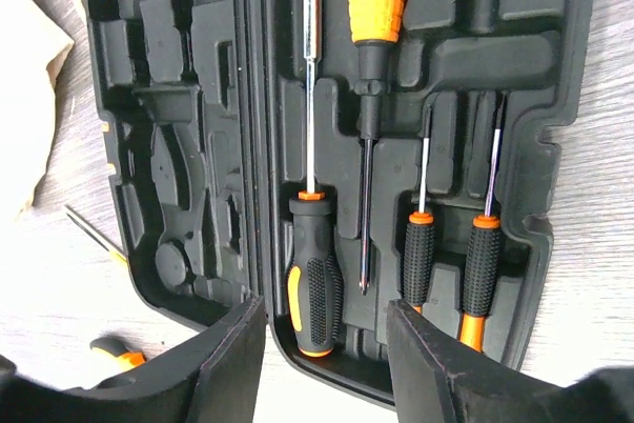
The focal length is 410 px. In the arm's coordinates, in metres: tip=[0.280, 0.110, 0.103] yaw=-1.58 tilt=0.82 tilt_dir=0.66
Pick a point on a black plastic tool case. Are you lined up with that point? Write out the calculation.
Black plastic tool case: pixel (200, 78)
Where the gripper would land, going straight down: (401, 264)
Gap right in the image: about -0.131 m
Gap up in the image: about 0.095 m
Image right, in the arm's axes = (cos(yaw), sin(yaw)) = (cos(-1.58), sin(-1.58)) = (-0.009, -1.000)
Image up, in the arm's axes = (-sin(yaw), cos(yaw)) = (1.000, -0.009)
Move = gap right * image right + gap up * image up = -0.131 * (-0.009, -1.000) + 0.095 * (1.000, -0.009) = (0.096, 0.130) m
Goal = tip + move = (0.280, 0.110) + (0.096, 0.130) = (0.376, 0.240) m
Distance to move = sqrt(0.096^2 + 0.130^2) = 0.162 m
Lined up (within 0.02 m)? 0.162 >= 0.02, so no
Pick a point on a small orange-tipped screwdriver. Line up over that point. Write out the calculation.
Small orange-tipped screwdriver: pixel (485, 246)
Where the gripper would land, going straight down: (401, 264)
Gap right in the image: about 0.040 m
Gap up in the image: about 0.014 m
Image right, in the arm's axes = (cos(yaw), sin(yaw)) = (cos(-1.58), sin(-1.58)) = (-0.009, -1.000)
Image up, in the arm's axes = (-sin(yaw), cos(yaw)) = (1.000, -0.009)
Move = gap right * image right + gap up * image up = 0.040 * (-0.009, -1.000) + 0.014 * (1.000, -0.009) = (0.014, -0.040) m
Goal = tip + move = (0.280, 0.110) + (0.014, -0.040) = (0.294, 0.070) m
Distance to move = sqrt(0.014^2 + (-0.040)^2) = 0.042 m
Already lined up (within 0.02 m)? 0.042 >= 0.02, so no
